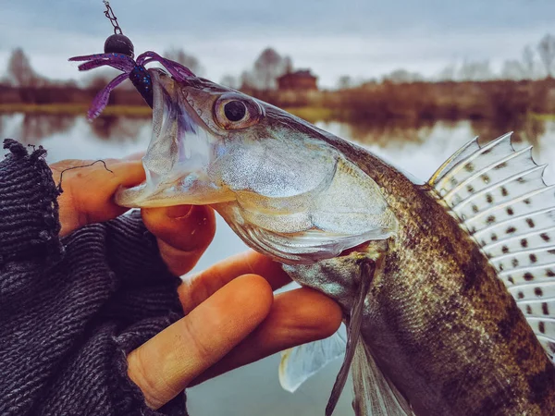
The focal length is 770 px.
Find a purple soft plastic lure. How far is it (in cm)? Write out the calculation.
Location: (129, 73)
Edges: (80, 70), (187, 67)
Apparent size = sqrt((187 - 80)**2 + (70 - 67)**2) = 107 px
Actual size ~ 3.8 cm
Distance = focal length * actual size / apparent size = 770 * 3.8 / 107 = 27.3 cm
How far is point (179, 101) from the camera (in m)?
0.271
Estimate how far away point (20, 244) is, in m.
0.271
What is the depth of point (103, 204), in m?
0.283
